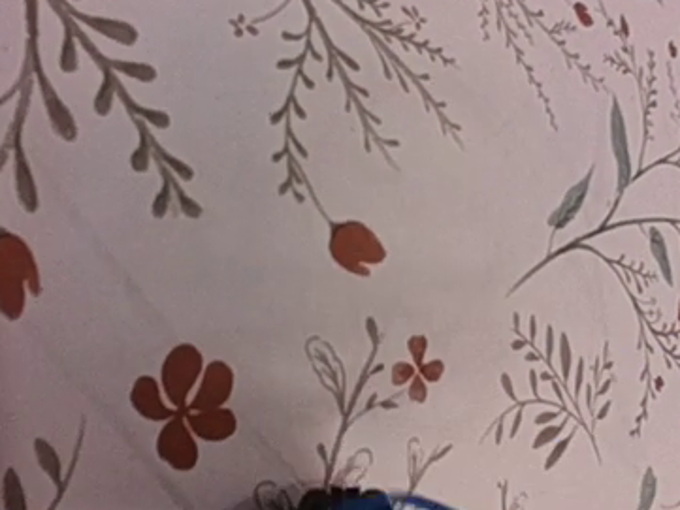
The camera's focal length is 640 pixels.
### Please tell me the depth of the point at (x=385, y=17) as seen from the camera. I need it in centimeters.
Approximately 11.7 cm.

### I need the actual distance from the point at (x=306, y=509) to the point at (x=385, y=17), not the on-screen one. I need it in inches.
roughly 3.5 in

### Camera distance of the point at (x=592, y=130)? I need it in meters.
0.163 m, roughly.

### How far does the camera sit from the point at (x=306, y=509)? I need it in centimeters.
Its depth is about 8.9 cm.

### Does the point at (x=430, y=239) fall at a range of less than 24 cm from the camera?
Yes.

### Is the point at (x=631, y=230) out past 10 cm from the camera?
Yes.

